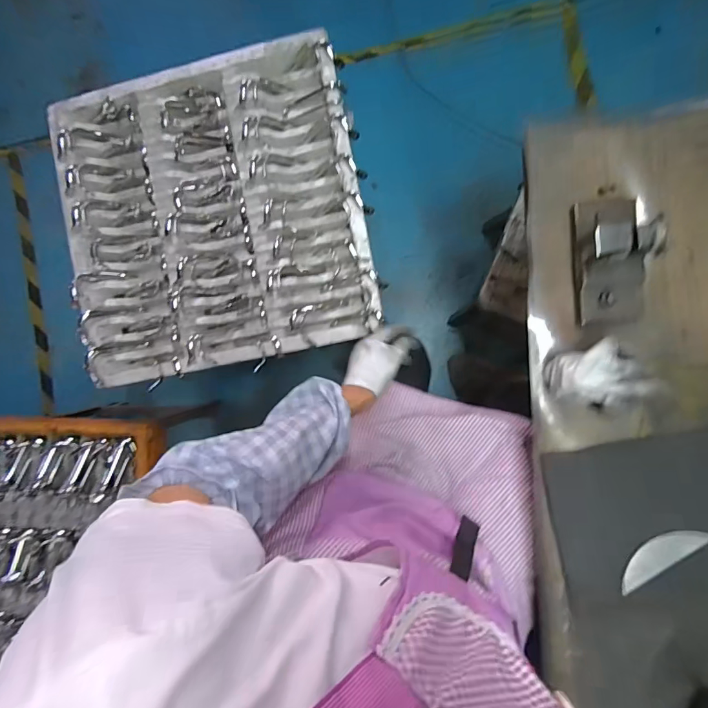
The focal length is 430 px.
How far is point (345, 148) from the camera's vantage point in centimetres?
75.5

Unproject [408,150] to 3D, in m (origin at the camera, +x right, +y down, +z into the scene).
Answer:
(0.179, -0.667, 1.395)

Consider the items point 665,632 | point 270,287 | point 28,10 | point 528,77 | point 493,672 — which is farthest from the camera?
point 28,10

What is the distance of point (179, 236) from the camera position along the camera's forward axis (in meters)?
0.785

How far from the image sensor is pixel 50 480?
0.840 metres

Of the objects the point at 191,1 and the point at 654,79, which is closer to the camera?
the point at 654,79

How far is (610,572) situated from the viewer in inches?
18.40

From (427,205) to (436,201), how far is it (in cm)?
2.9

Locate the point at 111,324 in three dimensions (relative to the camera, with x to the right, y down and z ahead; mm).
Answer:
(-470, -57, 826)

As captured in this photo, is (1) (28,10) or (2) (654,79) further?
(1) (28,10)

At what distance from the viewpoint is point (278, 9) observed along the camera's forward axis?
1524 mm

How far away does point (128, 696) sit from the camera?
0.450 feet

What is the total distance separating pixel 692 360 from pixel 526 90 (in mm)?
1112

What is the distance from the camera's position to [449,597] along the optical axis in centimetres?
27.3

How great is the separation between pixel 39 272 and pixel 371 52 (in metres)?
1.377

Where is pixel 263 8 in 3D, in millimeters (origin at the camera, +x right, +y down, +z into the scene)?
(-323, -1236, 1527)

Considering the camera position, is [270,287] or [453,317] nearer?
[270,287]

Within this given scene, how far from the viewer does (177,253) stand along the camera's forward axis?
31.53 inches

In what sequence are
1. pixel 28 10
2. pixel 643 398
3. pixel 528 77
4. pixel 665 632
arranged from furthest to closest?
pixel 28 10 > pixel 528 77 > pixel 665 632 > pixel 643 398

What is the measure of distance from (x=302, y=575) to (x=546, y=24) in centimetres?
154.8

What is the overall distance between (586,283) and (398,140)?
1133 millimetres

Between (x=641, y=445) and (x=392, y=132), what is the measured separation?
4.104ft

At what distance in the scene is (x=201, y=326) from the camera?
0.807m
